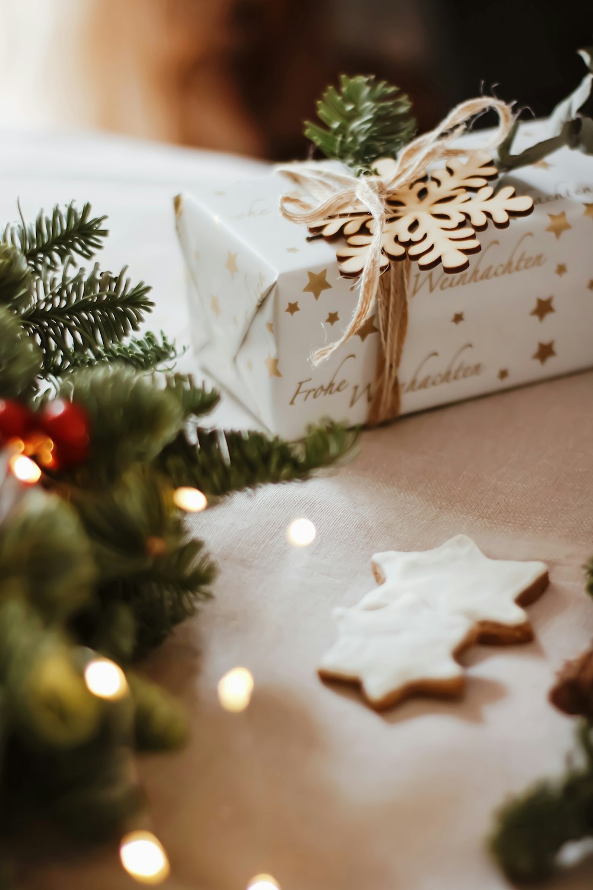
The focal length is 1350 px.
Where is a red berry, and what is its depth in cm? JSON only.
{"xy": [67, 430], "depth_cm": 37.1}
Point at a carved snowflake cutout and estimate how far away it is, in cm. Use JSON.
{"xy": [429, 217], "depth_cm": 51.6}
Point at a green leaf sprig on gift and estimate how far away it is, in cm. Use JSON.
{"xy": [362, 122], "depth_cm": 55.5}
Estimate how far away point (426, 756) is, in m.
0.407
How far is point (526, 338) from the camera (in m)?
0.559
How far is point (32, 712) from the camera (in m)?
0.337
